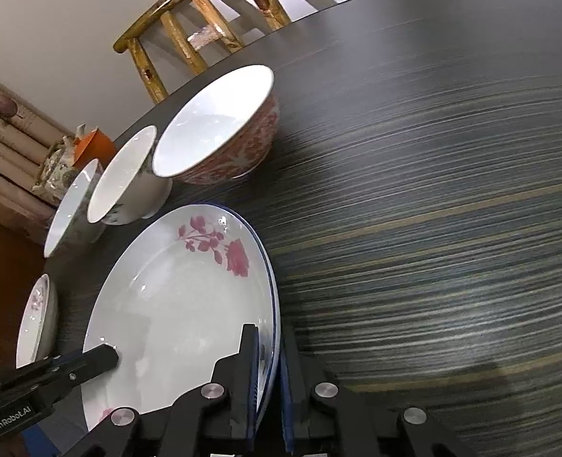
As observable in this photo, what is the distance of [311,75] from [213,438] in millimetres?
267

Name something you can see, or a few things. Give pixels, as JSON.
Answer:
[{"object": "blue-rimmed plate", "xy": [273, 297]}]

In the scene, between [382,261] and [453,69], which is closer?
[382,261]

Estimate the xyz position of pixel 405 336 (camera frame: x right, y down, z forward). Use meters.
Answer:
(0.052, 0.042, 0.105)

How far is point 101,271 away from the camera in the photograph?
280 mm

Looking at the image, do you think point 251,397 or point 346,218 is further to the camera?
point 346,218

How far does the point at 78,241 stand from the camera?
11.08 inches

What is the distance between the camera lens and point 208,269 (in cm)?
16.4

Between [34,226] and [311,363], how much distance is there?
104.6cm

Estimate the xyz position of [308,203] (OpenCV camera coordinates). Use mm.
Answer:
(16, -14, 167)

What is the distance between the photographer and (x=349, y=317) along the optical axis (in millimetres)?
122

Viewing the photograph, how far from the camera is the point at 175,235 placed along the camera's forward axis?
6.95 inches

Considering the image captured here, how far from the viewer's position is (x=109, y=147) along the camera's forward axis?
0.44 metres

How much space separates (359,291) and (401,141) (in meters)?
0.09

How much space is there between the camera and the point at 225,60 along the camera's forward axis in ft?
1.31

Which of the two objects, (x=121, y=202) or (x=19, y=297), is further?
(x=19, y=297)

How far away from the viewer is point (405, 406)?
0.09m

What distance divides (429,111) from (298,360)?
0.16 m
